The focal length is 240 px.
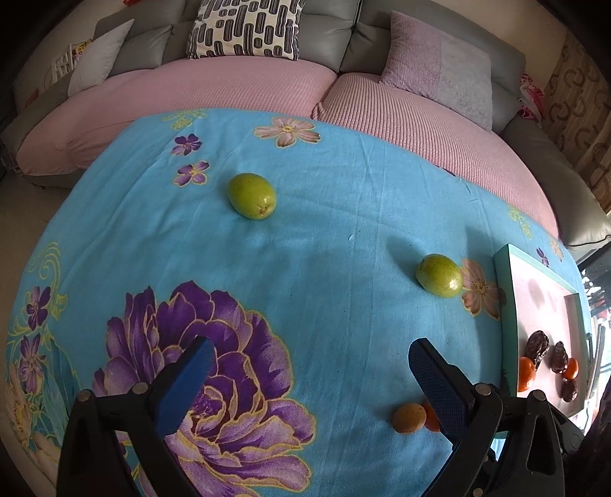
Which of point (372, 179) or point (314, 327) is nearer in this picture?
point (314, 327)

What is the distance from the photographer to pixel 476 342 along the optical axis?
0.607 feet

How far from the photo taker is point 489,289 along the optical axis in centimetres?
22.1

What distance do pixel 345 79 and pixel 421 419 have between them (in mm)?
817

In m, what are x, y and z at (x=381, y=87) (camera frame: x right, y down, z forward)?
(0.197, -0.501, 0.480)

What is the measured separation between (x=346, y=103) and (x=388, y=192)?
0.959ft

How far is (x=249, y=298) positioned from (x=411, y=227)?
182 mm

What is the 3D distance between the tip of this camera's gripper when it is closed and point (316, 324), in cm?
4.3

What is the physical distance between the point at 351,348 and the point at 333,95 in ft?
1.803

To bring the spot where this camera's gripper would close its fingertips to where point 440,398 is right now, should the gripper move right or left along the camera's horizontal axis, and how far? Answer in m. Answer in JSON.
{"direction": "right", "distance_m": 0.053}

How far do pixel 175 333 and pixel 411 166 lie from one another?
0.342m

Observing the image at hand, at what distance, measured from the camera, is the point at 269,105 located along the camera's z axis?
1.162 ft

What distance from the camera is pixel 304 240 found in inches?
8.14

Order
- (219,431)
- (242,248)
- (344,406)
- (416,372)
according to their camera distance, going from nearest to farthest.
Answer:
(416,372)
(219,431)
(344,406)
(242,248)

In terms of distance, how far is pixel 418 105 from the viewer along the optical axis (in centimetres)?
44.0

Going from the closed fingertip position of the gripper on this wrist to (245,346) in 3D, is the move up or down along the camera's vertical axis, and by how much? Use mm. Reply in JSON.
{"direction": "down", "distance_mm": 19}

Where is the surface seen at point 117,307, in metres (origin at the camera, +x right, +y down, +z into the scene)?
(-0.158, 0.031, 0.143)

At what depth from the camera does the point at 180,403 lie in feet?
0.226

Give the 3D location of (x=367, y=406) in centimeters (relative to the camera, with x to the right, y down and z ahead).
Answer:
(4.3, 10.0, 14.8)

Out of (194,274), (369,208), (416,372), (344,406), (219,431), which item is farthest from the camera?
(369,208)

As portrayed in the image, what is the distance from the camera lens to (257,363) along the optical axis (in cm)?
15.1

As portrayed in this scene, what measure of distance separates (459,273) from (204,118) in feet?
1.261

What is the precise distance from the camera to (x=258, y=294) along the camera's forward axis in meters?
0.176

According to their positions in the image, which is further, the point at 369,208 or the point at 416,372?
the point at 369,208

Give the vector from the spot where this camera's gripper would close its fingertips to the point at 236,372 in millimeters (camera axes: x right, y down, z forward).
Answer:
(-50, 36, 15)

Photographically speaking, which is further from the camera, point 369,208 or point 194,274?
point 369,208

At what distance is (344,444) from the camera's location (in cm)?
13.3
